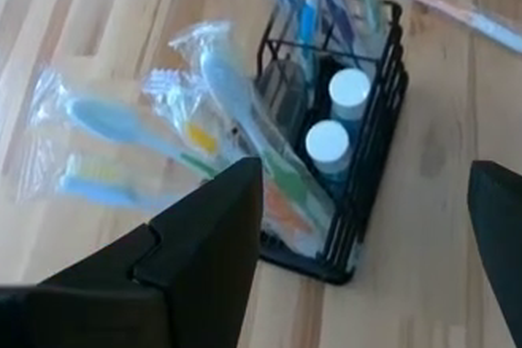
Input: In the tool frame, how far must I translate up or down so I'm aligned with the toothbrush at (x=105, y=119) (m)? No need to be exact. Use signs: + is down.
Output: 0.02
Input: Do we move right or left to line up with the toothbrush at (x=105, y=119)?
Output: left
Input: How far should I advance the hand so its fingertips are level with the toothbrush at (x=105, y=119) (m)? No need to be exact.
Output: 0.10
